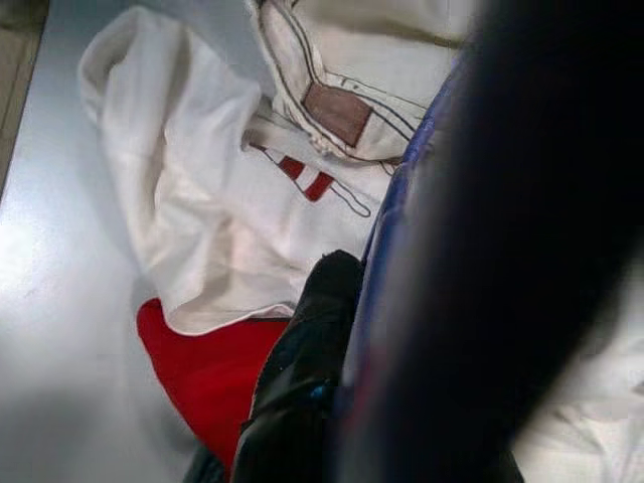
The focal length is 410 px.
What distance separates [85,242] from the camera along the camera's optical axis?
0.712 feet

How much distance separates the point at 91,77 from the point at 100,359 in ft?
0.476

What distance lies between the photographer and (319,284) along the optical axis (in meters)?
0.092

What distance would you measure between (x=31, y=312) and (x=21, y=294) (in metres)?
0.010

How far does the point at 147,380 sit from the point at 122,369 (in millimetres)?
14

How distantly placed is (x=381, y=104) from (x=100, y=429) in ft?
0.724

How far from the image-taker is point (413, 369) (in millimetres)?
72

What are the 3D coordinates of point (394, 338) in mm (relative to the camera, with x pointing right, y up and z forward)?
(14, -19, 77)

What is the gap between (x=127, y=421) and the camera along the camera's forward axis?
0.220 meters

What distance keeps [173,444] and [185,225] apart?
4.77 inches

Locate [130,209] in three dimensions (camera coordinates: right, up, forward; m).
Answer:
(-0.098, 0.014, 0.212)

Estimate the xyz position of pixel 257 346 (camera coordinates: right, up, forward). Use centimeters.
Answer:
(-3.1, -5.6, 20.6)

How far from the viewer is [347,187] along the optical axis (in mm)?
214

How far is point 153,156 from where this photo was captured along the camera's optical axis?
0.211 m

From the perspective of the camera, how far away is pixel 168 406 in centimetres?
22.6

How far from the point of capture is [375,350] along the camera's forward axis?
72 millimetres

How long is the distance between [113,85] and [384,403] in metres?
0.209

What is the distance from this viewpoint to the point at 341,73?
20.3cm
